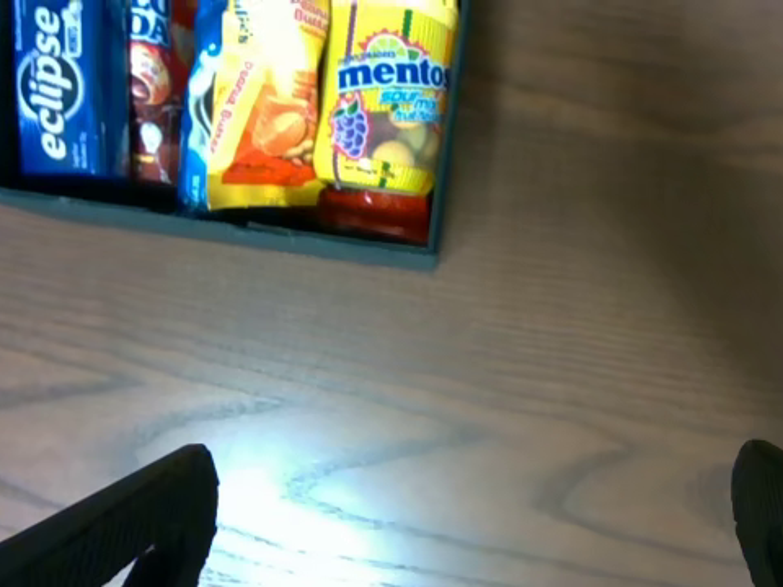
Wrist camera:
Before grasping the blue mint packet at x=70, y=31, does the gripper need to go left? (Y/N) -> Y
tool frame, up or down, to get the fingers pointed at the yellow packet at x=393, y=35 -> Move up.
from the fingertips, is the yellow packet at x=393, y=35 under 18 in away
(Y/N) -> Y
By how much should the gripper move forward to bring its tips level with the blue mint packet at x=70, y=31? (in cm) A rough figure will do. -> Looks like 17 cm.
